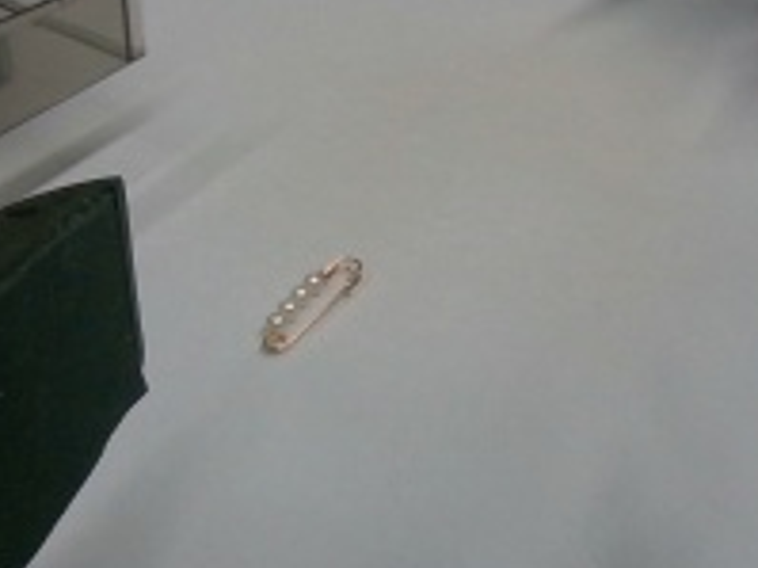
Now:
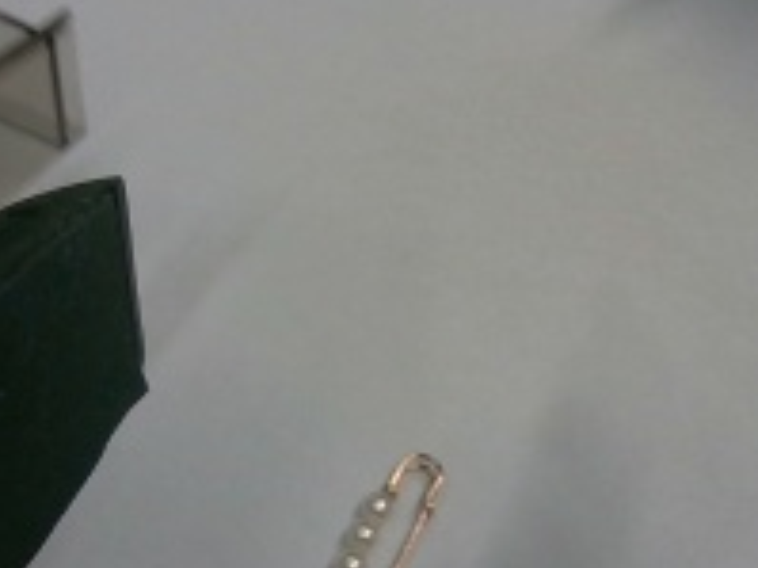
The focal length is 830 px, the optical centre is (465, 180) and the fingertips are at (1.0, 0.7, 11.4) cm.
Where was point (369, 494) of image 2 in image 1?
[309, 274]
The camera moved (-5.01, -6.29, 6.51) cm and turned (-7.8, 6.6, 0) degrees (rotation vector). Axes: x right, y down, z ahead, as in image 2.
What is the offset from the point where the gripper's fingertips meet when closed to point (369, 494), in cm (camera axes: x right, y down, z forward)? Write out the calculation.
In image 1: (309, 274)
Lens distortion: small
Corrected for the turn = (309, 274) rotated by (7.8, -6.6, 0) degrees = (209, 162)
Shift in y = 162 - 494 = -332 px
Pixels from centre = 162 - 180 = -18 px
Depth = (focal length * move down - pixels from centre * move ahead) / shift = (830 * (-6.29) - (-18) * 6.51) / (-332) = (-5220.7 - (-117.18)) / (-332) = -5103.52 / (-332) = 15.4 cm
Right of the camera = (x - centre x) * depth / focal length = (369 - 465) * 15.4 / 830 = -1.8 cm
Down from the camera = (y - centre y) * depth / focal length = (494 - 180) * 15.4 / 830 = 5.8 cm
From the fingertips = (right, down, depth) - fingertips = (-1.8, 5.8, 15.4) - (1.0, 0.7, 11.4) = (-2.8, 5.1, 4.0) cm
Between the fingers? no
